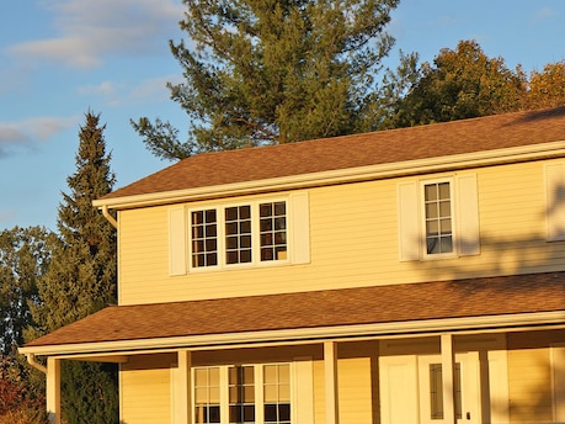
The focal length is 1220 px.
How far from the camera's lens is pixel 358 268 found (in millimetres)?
21961

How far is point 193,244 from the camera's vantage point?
2360 centimetres

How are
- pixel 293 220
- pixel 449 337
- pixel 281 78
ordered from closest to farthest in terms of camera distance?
pixel 449 337 → pixel 293 220 → pixel 281 78

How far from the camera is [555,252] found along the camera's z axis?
66.5ft

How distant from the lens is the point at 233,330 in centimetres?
2009

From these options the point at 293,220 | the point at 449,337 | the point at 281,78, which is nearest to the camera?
the point at 449,337

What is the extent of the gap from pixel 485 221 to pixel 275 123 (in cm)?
1755

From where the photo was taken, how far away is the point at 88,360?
2425cm

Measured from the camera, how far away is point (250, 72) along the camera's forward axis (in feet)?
123

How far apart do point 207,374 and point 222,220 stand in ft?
9.63

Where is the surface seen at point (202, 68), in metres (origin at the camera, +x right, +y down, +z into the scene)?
(-2.48, -4.43, 38.27)

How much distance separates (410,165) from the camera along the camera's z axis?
21.4m

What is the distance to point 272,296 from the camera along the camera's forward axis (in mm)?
22323

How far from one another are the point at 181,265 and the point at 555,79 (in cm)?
2534

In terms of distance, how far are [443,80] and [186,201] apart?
16356 mm

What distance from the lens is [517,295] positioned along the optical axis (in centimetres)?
1895

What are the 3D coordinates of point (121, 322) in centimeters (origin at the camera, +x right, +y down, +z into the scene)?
(-296, 202, 2230)

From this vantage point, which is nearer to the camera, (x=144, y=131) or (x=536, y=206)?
(x=536, y=206)

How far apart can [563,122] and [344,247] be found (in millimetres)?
4460

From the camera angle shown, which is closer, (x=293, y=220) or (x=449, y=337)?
(x=449, y=337)

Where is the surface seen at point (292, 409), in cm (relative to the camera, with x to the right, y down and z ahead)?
(18, 363, 2222)

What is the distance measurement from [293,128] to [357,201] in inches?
563

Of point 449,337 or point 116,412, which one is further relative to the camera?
point 116,412
